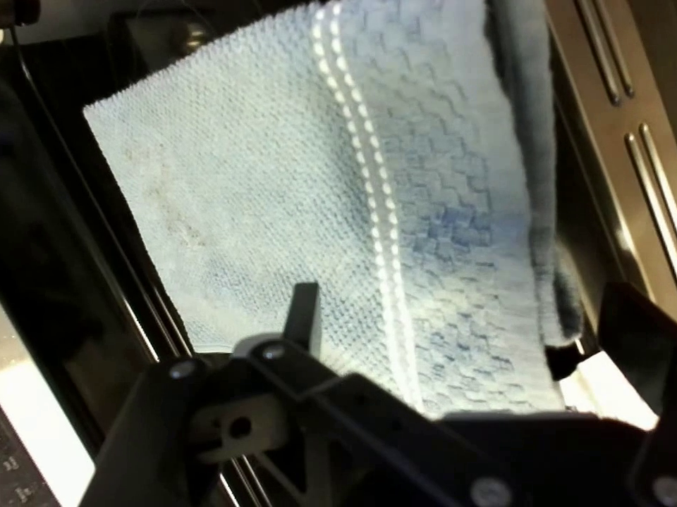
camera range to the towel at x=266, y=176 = 25.1 cm
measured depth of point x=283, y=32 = 18.5 cm
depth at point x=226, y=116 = 25.6 cm
